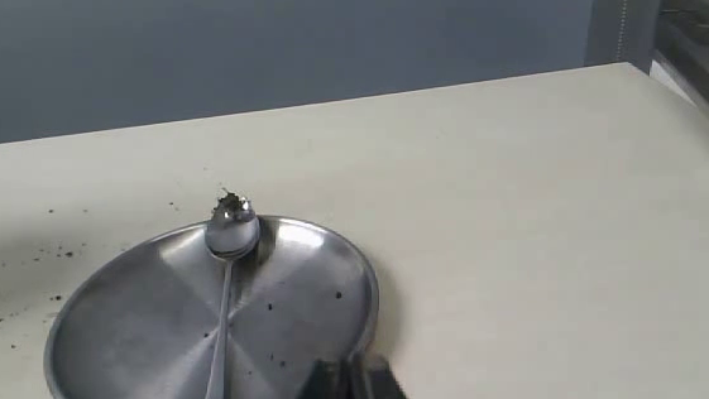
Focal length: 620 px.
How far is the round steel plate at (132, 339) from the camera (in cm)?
36.8
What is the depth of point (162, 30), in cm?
83.5
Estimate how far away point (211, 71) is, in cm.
87.2
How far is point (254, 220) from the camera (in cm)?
45.0
